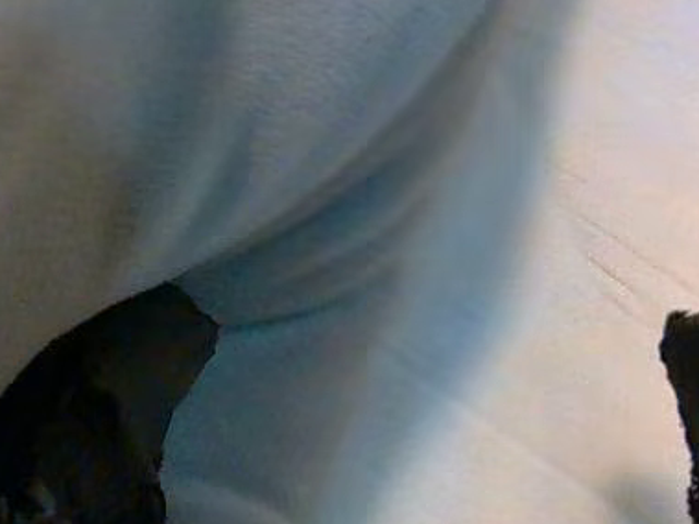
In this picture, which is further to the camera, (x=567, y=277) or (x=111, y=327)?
(x=567, y=277)

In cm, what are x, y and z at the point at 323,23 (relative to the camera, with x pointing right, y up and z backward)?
(-0.2, 2.3, -7.3)

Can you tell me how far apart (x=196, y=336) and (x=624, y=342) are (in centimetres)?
12.2

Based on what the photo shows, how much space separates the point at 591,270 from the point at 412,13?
127 mm

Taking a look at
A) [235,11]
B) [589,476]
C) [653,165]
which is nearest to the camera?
[235,11]

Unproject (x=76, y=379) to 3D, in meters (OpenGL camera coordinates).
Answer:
(-0.025, -0.011, -0.069)

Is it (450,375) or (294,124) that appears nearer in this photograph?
(294,124)

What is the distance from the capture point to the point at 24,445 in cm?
6.2

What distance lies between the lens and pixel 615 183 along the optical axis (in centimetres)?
20.6

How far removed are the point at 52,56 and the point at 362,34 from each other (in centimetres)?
3.0

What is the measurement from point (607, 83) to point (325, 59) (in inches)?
6.94

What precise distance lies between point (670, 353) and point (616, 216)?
0.107 metres

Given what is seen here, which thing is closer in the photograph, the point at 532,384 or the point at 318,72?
the point at 318,72

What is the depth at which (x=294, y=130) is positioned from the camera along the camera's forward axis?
0.248 ft

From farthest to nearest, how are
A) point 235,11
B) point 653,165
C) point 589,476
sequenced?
point 653,165
point 589,476
point 235,11

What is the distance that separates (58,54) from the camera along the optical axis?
0.062 m

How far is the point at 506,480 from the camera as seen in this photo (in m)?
0.163

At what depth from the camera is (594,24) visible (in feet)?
0.792

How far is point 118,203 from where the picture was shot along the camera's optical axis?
0.066 m

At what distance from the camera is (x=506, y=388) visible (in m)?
0.174

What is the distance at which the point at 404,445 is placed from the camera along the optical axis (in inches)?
6.57

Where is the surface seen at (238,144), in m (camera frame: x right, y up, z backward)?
(-0.011, 0.011, -0.072)

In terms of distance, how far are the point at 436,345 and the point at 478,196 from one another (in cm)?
4.8
